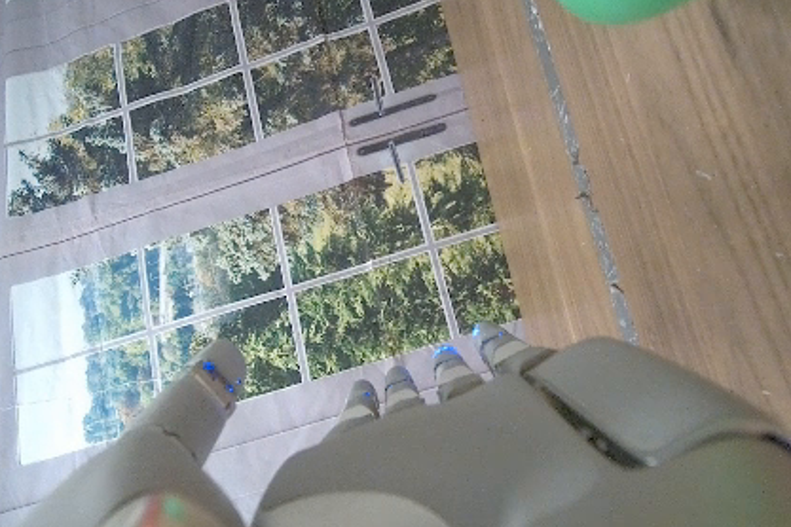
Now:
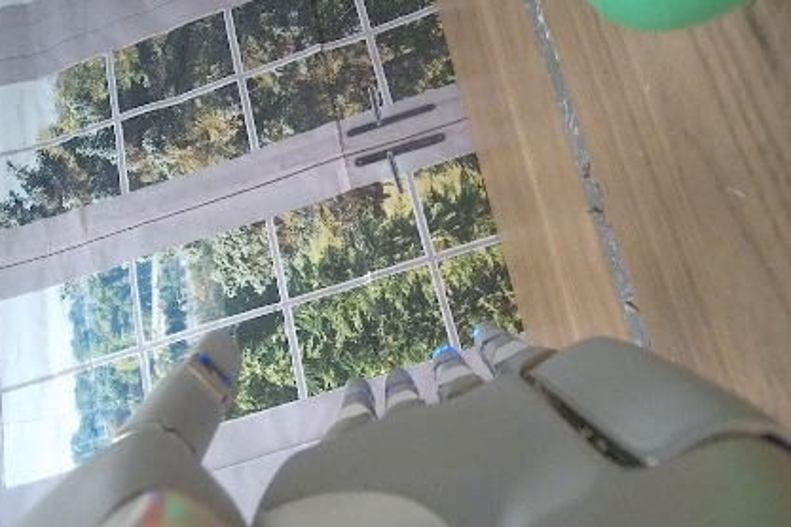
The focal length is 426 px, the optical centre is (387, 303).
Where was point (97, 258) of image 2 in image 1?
[107, 245]
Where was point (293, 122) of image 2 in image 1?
[296, 112]
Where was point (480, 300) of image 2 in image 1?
[479, 287]
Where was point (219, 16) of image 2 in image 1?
[224, 6]
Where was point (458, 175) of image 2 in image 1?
[458, 164]
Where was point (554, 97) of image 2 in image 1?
[547, 87]
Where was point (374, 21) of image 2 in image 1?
[377, 12]
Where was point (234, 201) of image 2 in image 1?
[239, 190]
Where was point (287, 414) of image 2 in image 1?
[290, 397]
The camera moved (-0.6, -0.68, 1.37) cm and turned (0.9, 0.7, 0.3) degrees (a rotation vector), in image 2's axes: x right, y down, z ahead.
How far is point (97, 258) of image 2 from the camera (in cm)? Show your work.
In image 1: (107, 245)
Lens distortion: small
With the camera's turn undone = (107, 245) rotated by (-0.9, -0.7, -0.3) degrees = (100, 253)
Parallax in y = 253 - 258 = -5 px, too small to triangulate
Depth ≈ 58.6 cm
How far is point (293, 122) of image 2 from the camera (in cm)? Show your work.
In image 1: (296, 112)
Lens distortion: small, but non-square pixels can throw off triangulation
Depth ≈ 59.8 cm
